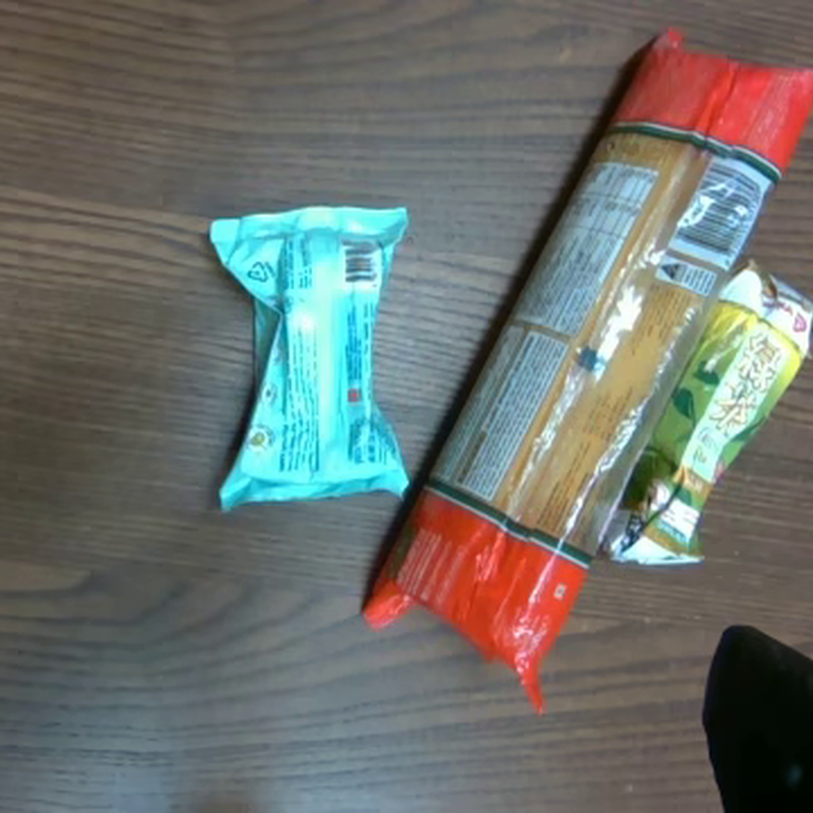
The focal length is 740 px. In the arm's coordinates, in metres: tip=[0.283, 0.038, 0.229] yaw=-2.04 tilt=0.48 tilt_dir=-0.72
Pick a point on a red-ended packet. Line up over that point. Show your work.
Red-ended packet: at (491, 556)
Spot straight below the gripper: (240, 491)
Offset right in the image ~ 0.100 m
Offset up in the image ~ -0.024 m
Image right, in the arm's axes = (cos(yaw), sin(yaw)) = (cos(-2.04), sin(-2.04)) = (-0.452, -0.892)
Image up, in the arm's axes = (-sin(yaw), cos(yaw)) = (0.892, -0.452)
Move = offset right * image right + offset up * image up = 0.100 * (-0.452, -0.892) + (-0.024) * (0.892, -0.452) = (-0.067, -0.078) m
Target = tip + move = (0.283, 0.038) + (-0.067, -0.078) = (0.216, -0.040) m
Length of the move = sqrt((-0.067)**2 + (-0.078)**2) = 0.103 m
Already lined up (within 0.02 m)? 0.103 >= 0.02, so no
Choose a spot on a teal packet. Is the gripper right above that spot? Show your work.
Teal packet: at (310, 256)
Spot straight below the gripper: (240, 491)
Offset right in the image ~ 0.027 m
Offset up in the image ~ 0.097 m
Image right, in the arm's axes = (cos(yaw), sin(yaw)) = (cos(-2.04), sin(-2.04)) = (-0.452, -0.892)
Image up, in the arm's axes = (-sin(yaw), cos(yaw)) = (0.892, -0.452)
Move = offset right * image right + offset up * image up = 0.027 * (-0.452, -0.892) + 0.097 * (0.892, -0.452) = (0.074, -0.068) m
Target = tip + move = (0.283, 0.038) + (0.074, -0.068) = (0.357, -0.030) m
Length of the move = sqrt(0.074**2 + (-0.068)**2) = 0.100 m
Lined up (within 0.02 m)? 0.100 >= 0.02, so no
